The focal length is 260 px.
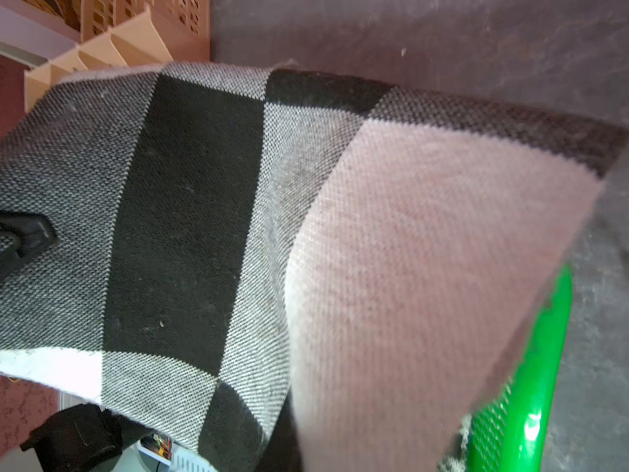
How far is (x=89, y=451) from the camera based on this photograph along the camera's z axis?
1.114 ft

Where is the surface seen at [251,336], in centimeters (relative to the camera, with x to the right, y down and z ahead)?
(-3.8, 5.6, 16.2)

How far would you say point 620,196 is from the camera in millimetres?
217

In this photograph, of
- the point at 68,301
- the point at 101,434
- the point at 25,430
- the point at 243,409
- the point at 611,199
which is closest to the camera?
the point at 243,409

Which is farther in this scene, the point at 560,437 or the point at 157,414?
the point at 560,437

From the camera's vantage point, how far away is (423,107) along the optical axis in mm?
86

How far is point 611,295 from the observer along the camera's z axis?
0.721 ft

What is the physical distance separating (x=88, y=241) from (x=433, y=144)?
20.7 centimetres

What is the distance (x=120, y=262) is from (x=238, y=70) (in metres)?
0.14

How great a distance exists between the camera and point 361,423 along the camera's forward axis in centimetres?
6.5

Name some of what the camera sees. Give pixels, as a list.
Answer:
- scarf [279,245]

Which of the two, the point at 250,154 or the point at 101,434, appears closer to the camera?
the point at 250,154

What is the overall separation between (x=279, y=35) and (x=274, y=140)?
0.31 m

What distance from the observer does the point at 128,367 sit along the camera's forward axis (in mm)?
188

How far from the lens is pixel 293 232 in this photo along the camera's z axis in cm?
10.6

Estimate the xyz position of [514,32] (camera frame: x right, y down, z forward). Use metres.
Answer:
(0.199, -0.188, 0.252)

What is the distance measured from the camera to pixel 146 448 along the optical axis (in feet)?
1.38

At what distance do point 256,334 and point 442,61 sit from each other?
12.35 inches
